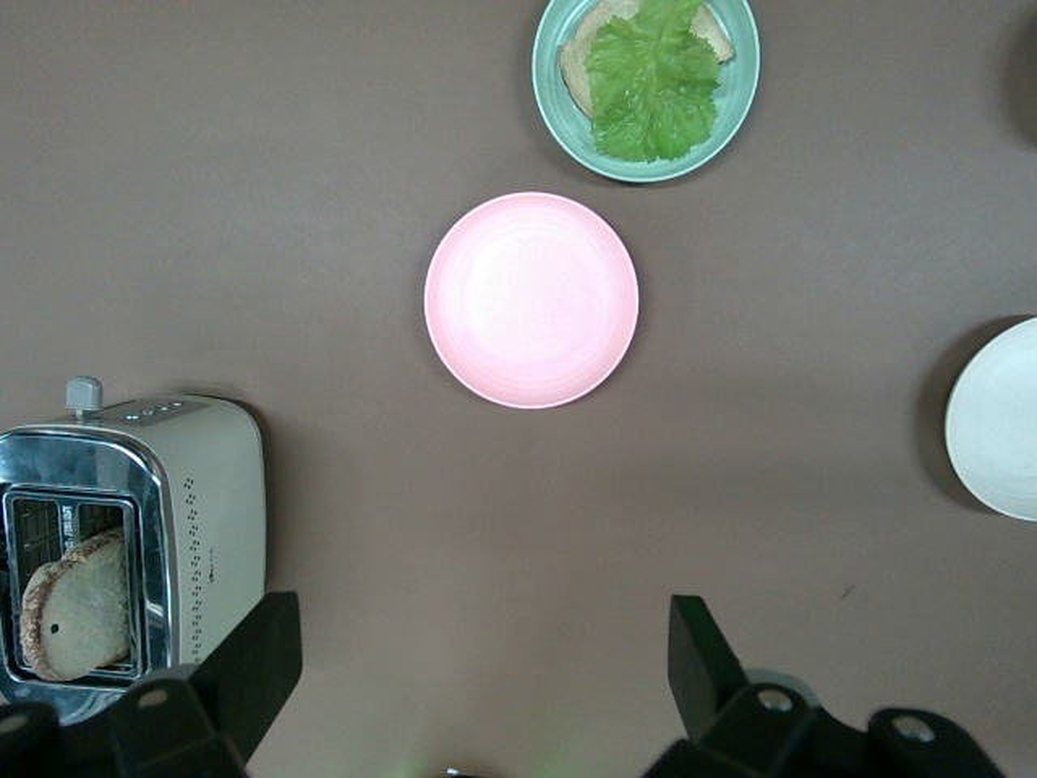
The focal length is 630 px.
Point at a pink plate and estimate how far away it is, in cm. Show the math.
Position in the image: (530, 284)
Endpoints: (531, 193), (531, 407)
Apparent span = 407 - 193 = 214 px
Physical span ≈ 19.8 cm
Distance from the camera = focal length × physical span / apparent span = 630 × 19.8 / 214 = 58.3 cm
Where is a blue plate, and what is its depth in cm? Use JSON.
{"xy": [567, 122], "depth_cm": 56.6}
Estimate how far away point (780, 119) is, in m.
0.57
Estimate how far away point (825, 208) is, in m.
0.58
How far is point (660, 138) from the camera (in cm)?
55.8
